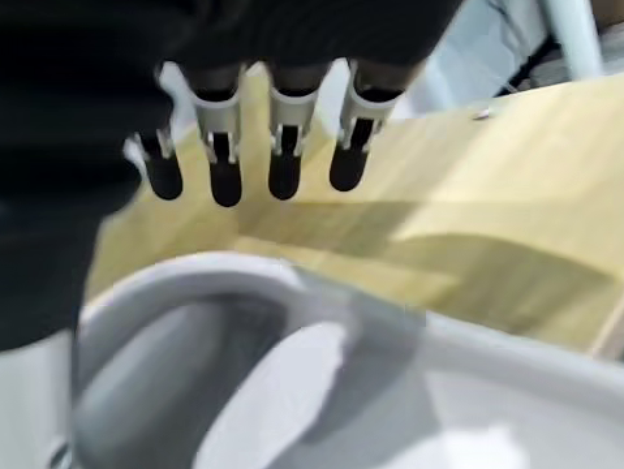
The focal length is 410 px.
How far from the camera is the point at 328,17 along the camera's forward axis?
0.072 metres

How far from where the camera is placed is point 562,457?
0.305 feet

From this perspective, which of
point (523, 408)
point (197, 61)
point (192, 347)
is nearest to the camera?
point (197, 61)

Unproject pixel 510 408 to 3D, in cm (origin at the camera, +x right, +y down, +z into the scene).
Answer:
(4.6, 4.1, 10.2)

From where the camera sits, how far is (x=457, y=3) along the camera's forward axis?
0.263ft

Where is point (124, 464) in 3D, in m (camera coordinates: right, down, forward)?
(-0.060, 0.074, 0.122)

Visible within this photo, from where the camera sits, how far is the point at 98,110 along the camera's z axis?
0.051 meters

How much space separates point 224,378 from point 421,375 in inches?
2.47

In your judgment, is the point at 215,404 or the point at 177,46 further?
the point at 215,404

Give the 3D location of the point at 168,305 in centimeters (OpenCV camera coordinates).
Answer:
(-4.9, 2.4, 13.4)

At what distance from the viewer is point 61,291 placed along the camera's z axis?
5.8 centimetres

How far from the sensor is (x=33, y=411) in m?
0.061

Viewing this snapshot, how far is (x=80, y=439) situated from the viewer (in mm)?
121

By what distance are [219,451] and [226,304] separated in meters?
0.047

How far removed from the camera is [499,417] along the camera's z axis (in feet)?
0.334

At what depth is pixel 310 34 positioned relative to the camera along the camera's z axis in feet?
0.245

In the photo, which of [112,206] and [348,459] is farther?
[348,459]

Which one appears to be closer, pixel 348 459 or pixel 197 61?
pixel 197 61

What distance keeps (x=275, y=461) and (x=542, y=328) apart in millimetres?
117

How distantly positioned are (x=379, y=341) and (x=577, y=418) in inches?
1.82

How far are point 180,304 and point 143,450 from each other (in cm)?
4.9

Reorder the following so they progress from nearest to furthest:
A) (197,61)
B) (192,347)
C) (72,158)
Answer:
(72,158)
(197,61)
(192,347)
